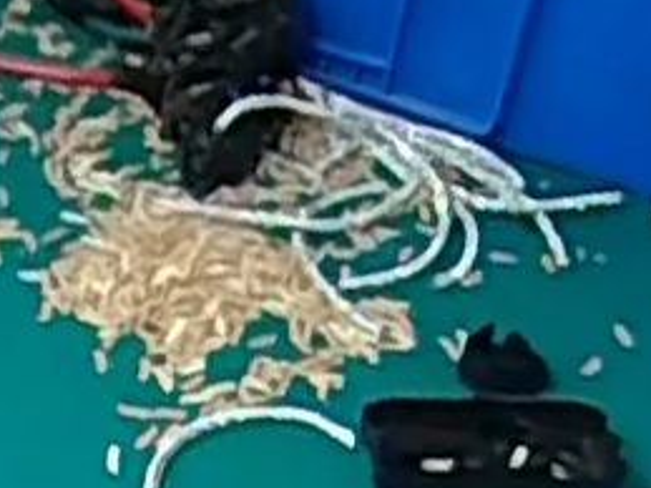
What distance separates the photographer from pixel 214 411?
2.538ft

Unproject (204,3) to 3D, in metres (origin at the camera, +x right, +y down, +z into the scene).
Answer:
(-0.066, -0.132, 0.952)

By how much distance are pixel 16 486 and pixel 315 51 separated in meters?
0.358

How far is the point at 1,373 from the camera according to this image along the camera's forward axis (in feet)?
2.519

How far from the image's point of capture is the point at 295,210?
2.926ft

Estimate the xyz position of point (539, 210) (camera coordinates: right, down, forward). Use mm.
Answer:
(110, -17, 915)

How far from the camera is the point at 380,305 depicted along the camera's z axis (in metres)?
0.842

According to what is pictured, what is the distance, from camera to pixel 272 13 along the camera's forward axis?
0.954 m

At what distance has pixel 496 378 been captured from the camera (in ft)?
2.612

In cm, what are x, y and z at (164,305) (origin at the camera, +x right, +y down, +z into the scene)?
(-7.7, 2.9, 82.1)

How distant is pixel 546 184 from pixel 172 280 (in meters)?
0.228

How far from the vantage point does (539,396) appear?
0.779 metres

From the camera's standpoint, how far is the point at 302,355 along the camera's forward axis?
0.815m

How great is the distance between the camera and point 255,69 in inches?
37.64
